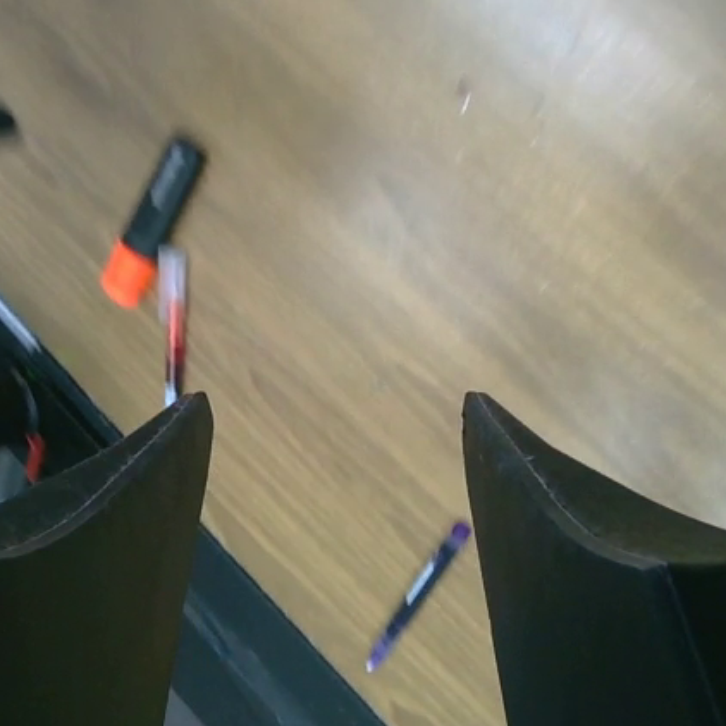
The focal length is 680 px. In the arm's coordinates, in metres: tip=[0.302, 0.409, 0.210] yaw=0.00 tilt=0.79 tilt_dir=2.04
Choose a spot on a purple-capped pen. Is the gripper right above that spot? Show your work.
Purple-capped pen: pixel (439, 561)
Where the gripper would land: (516, 290)
Offset right in the image ≈ -0.036 m
Offset up in the image ≈ -0.148 m
Image right, in the arm's axes = (cos(yaw), sin(yaw)) = (cos(0.00), sin(0.00)) = (1.000, 0.000)
Image up, in the arm's axes = (-sin(yaw), cos(yaw)) = (0.000, 1.000)
Move = offset right · image right + offset up · image up = -0.036 · (1.000, 0.000) + (-0.148) · (0.000, 1.000) = (-0.036, -0.148) m
Goal = tip + move = (0.302, 0.409) + (-0.036, -0.148) = (0.266, 0.261) m
Length of the move = √((-0.036)² + (-0.148)²) = 0.152 m
Lined up (within 0.02 m)? 0.152 ≥ 0.02, so no
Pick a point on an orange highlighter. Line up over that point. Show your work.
Orange highlighter: pixel (129, 272)
Where the gripper would land: (516, 290)
Offset right in the image ≈ -0.223 m
Offset up in the image ≈ 0.002 m
Image right, in the arm's axes = (cos(yaw), sin(yaw)) = (cos(0.00), sin(0.00)) = (1.000, 0.000)
Image up, in the arm's axes = (-sin(yaw), cos(yaw)) = (0.000, 1.000)
Move = offset right · image right + offset up · image up = -0.223 · (1.000, 0.000) + 0.002 · (0.000, 1.000) = (-0.223, 0.002) m
Goal = tip + move = (0.302, 0.409) + (-0.223, 0.002) = (0.079, 0.411) m
Length of the move = √((-0.223)² + 0.002²) = 0.223 m
Lined up before the move (within 0.02 m)? 0.223 ≥ 0.02, so no
